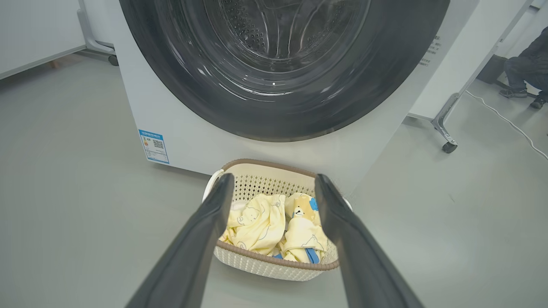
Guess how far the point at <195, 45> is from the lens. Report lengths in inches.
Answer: 14.9
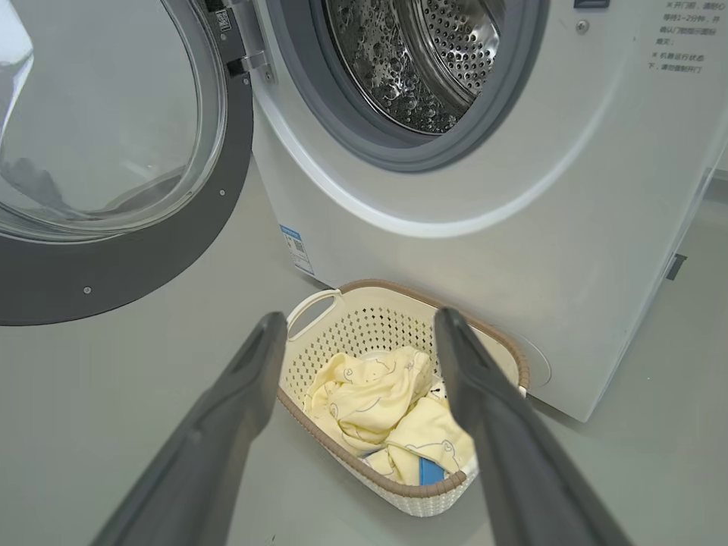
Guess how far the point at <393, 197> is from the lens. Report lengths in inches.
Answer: 19.5
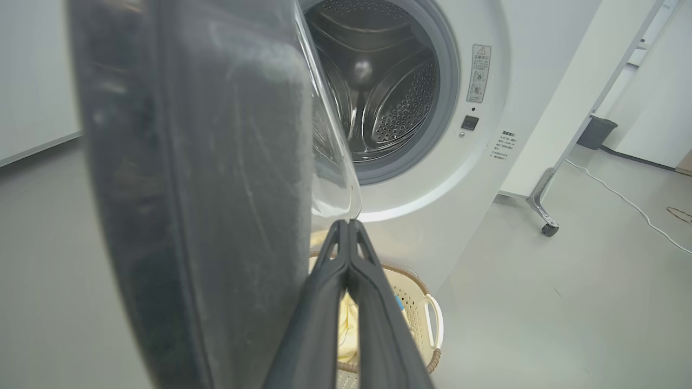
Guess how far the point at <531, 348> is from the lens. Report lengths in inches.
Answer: 25.1
